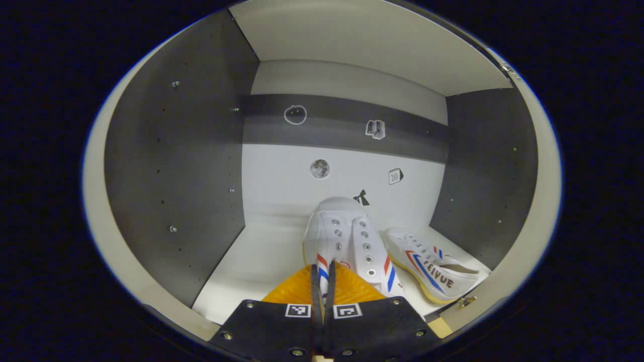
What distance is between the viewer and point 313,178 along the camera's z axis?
14.33 inches

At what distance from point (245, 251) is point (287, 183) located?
0.19 m

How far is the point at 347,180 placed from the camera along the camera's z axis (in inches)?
14.77

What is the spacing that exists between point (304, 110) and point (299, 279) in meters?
0.34

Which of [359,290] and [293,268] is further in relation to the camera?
[293,268]

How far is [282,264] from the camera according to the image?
256 millimetres

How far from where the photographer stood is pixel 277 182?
1.167 ft

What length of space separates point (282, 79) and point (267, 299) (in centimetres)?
42.7

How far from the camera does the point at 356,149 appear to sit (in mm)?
358

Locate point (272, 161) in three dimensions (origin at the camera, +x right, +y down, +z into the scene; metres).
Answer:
(-0.107, -0.054, 0.342)

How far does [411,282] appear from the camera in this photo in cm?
18.8

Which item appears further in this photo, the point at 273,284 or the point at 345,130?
the point at 345,130

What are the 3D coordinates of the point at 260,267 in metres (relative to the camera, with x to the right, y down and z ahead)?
(-0.108, 0.172, 0.237)

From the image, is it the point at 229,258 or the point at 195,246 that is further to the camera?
the point at 229,258

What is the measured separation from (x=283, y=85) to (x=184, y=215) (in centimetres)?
35.2

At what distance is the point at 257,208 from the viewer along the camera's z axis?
0.37 meters

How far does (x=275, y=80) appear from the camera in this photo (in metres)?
0.30
